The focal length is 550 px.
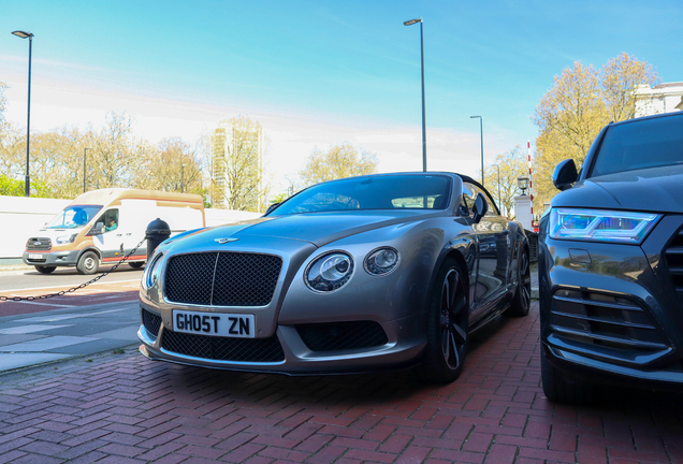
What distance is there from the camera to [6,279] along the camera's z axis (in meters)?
14.5

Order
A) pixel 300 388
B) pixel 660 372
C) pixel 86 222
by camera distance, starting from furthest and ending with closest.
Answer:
pixel 86 222, pixel 300 388, pixel 660 372

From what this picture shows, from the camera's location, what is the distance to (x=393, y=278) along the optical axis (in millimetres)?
2973

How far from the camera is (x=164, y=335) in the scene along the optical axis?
3.40 m

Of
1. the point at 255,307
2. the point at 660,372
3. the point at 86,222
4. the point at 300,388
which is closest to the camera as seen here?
the point at 660,372

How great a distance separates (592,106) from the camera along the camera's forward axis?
101 ft

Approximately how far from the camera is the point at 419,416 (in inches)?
115

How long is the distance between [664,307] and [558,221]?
1.95 feet

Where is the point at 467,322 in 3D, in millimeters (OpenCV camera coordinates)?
(868, 624, 3791)

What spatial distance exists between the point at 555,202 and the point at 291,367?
1.61 metres

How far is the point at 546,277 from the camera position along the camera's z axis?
260 centimetres

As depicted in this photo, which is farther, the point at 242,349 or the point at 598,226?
the point at 242,349

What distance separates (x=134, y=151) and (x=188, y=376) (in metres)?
40.7

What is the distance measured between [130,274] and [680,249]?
650 inches

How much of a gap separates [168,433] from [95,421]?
0.50 meters

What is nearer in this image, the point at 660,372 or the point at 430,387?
the point at 660,372

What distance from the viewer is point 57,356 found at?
4523 mm

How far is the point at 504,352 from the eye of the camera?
4383 mm

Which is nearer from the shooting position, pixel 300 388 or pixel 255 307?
pixel 255 307

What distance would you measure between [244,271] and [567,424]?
72.7 inches

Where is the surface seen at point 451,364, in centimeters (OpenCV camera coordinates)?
(70, 84, 351)

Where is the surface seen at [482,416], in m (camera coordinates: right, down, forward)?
(0.74, 0.97, 2.91)

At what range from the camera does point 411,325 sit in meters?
3.05
